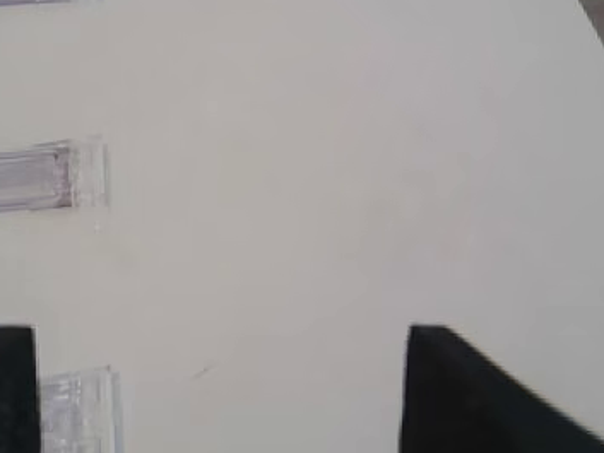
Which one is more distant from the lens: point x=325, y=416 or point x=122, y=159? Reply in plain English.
That's point x=122, y=159.

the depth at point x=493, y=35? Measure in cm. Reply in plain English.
About 43.7 cm.

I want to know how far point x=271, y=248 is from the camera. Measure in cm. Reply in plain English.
Depth: 34.3 cm.

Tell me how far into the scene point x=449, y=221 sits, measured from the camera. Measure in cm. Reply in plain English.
36.3 cm.

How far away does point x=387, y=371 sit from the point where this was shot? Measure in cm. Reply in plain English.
31.6 cm.

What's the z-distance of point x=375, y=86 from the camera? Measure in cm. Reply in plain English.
The camera is 40.8 cm from point x=375, y=86.

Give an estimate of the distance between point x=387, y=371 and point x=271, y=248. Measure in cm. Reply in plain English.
About 6.8 cm apart.

